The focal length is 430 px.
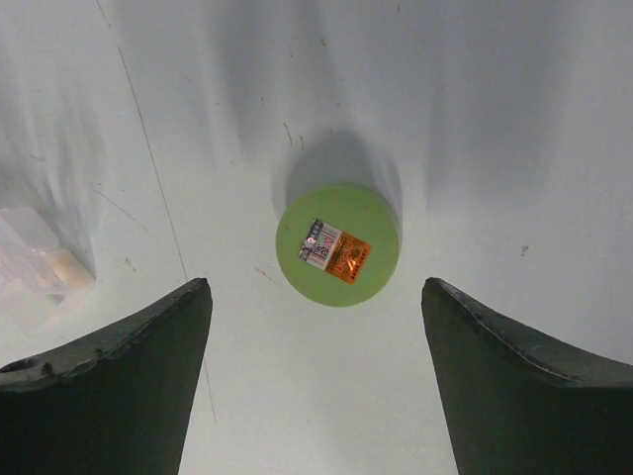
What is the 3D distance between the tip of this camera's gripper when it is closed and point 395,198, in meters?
0.052

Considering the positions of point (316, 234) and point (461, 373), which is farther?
point (316, 234)

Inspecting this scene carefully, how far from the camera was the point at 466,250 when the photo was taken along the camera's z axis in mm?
170

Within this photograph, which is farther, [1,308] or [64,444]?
[1,308]

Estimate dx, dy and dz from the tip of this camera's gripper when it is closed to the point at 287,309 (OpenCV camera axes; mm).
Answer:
(-13, 15, 47)

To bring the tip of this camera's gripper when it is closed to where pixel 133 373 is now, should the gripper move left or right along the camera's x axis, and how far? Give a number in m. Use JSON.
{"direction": "left", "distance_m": 0.038}

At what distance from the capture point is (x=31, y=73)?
202 mm

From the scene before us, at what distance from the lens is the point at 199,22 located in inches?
6.97

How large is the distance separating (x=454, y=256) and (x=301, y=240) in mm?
62

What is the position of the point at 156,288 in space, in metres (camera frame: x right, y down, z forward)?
(-0.080, 0.025, 0.212)

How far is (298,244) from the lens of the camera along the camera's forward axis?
171mm

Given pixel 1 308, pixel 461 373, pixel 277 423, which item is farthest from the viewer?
pixel 1 308

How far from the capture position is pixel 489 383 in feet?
0.306

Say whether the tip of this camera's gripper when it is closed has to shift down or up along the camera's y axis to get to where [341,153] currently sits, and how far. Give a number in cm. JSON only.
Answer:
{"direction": "up", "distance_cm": 5.2}

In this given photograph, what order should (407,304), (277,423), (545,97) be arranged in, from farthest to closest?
(277,423) → (407,304) → (545,97)

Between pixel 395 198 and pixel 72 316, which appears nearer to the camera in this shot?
pixel 395 198

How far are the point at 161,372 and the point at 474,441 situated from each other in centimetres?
7.7

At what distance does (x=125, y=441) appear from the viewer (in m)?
0.084

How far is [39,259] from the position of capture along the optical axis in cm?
20.8

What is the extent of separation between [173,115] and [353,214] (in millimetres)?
94

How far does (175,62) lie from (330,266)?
0.363 feet

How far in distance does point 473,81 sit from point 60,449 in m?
0.161

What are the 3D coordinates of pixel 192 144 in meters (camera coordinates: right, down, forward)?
(-0.055, -0.041, 0.190)

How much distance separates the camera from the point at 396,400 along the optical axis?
192 millimetres

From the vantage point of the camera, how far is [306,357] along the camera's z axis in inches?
7.83

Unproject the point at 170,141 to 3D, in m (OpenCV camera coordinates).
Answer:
(-0.066, -0.044, 0.192)

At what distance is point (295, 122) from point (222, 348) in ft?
0.375
